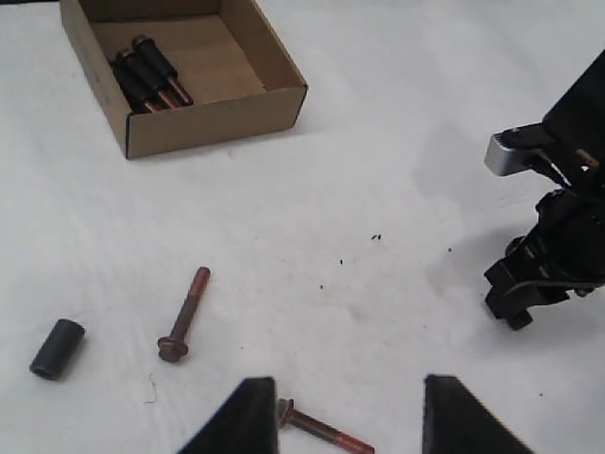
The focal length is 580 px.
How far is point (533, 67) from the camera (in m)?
0.718
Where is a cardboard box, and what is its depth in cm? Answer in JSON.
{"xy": [218, 120], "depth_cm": 47.0}
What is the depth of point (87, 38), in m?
0.448
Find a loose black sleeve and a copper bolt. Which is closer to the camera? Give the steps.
Loose black sleeve: pixel (58, 350), depth ≈ 35.3 cm
Copper bolt: pixel (325, 430), depth ≈ 39.1 cm
Compare the depths: 35.3 < 39.1
Closer to the camera: loose black sleeve
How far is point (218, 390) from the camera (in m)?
0.388
